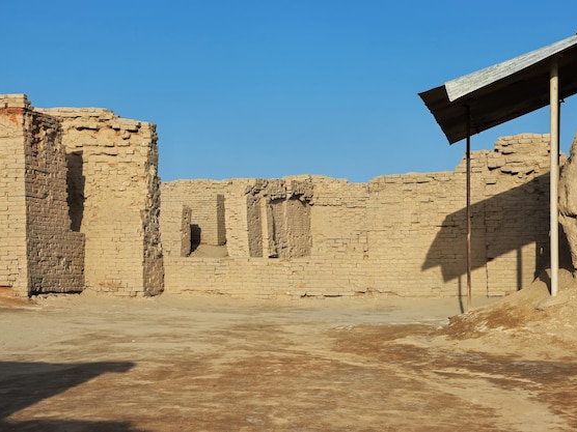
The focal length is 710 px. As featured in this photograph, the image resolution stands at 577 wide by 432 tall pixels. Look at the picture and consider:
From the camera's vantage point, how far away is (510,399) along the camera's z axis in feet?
19.9

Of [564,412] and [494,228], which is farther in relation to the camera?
[494,228]

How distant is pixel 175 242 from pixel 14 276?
10081 millimetres

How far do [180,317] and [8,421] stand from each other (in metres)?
8.37

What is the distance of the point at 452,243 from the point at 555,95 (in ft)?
22.5

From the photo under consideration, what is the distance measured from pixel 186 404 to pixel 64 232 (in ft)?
35.8

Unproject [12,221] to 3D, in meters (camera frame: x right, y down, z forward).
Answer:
(-5.56, 0.10, 14.41)

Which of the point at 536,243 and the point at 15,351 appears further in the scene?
the point at 536,243

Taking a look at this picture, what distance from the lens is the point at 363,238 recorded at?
54.7ft

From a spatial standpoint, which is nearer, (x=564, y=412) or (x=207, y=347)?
(x=564, y=412)

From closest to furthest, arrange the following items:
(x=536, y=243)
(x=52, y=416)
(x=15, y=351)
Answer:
(x=52, y=416) → (x=15, y=351) → (x=536, y=243)

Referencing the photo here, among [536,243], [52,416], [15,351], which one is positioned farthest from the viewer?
[536,243]

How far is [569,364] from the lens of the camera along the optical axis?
7.81m

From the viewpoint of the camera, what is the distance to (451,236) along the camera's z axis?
16.0 metres

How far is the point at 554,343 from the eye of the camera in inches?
332

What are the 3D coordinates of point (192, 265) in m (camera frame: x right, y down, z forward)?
(-2.37, 1.23, 17.60)

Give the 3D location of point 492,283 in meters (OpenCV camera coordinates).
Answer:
(4.42, 1.46, 15.46)

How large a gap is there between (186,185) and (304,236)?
210 inches

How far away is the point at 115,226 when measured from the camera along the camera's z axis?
16.8m

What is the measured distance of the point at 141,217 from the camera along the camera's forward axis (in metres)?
16.8

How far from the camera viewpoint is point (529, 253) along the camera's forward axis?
15.3 meters

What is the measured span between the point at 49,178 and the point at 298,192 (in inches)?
399

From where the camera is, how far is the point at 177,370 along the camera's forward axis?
7658mm
